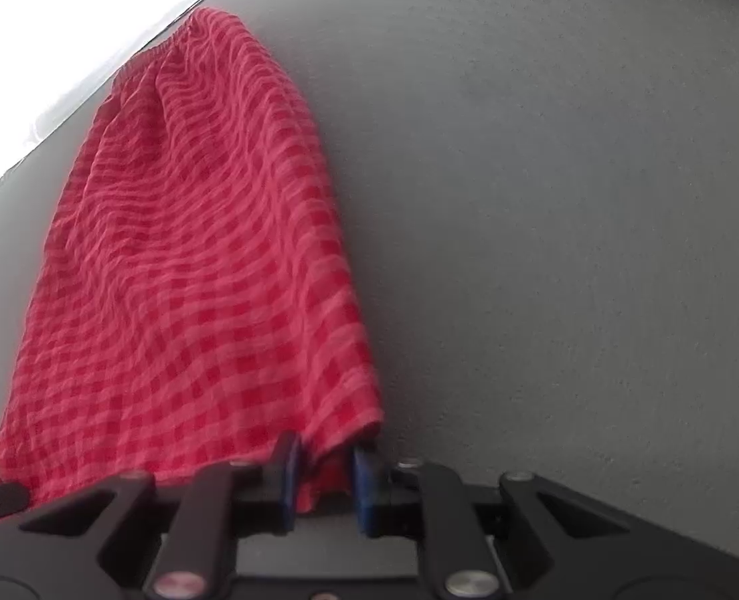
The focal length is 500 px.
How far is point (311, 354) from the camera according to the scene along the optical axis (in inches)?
6.07

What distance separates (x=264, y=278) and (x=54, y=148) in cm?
53.6

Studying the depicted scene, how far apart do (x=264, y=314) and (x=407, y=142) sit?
0.112m

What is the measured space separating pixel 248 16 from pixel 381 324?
36.3cm

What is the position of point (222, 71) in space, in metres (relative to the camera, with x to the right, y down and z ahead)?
(-0.088, -0.142, 0.274)

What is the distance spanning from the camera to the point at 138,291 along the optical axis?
208mm

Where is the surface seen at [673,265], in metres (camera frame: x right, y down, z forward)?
(0.106, -0.013, 0.150)

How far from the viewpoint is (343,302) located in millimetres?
155

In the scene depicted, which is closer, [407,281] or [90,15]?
[407,281]

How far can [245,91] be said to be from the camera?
0.796 ft

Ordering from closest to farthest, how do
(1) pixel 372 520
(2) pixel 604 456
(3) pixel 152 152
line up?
(1) pixel 372 520 → (2) pixel 604 456 → (3) pixel 152 152

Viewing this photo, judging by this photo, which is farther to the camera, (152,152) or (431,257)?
(152,152)

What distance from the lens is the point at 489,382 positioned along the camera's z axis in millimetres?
166

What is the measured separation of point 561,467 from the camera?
142 mm

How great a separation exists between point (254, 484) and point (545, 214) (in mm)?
147

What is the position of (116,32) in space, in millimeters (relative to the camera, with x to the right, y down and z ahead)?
(-305, -336, 491)

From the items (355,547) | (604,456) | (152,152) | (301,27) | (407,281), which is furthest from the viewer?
(301,27)

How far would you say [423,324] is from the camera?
0.615 feet

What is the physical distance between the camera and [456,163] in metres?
0.213

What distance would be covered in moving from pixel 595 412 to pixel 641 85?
0.145 metres

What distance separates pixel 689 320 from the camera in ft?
0.460

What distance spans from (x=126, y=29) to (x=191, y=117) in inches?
14.64

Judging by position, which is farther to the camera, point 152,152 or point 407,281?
point 152,152
